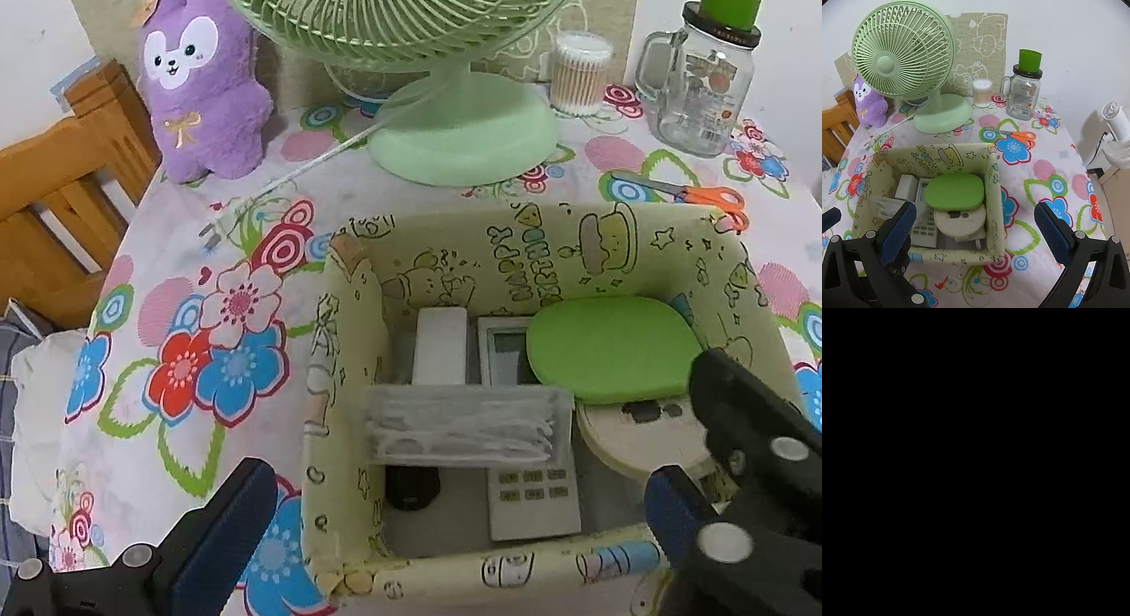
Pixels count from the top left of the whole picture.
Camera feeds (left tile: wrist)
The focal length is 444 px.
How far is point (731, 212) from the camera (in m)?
0.319
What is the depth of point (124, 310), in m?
0.301
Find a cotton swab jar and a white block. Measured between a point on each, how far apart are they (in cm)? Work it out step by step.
Cotton swab jar: pixel (579, 74), depth ≈ 34.8 cm
White block: pixel (443, 344), depth ≈ 22.0 cm
Offset in the image plane ≈ 27.4 cm
Depth offset = 34.8 − 22.0 = 12.8 cm
Straight-line distance = √(offset in the image plane² + depth offset²) = √(27.4² + 12.8²) = 30.2 cm
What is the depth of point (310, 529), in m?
0.128
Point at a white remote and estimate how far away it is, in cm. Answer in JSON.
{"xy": [533, 488], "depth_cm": 19.9}
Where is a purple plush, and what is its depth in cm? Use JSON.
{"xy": [201, 77], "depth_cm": 28.8}
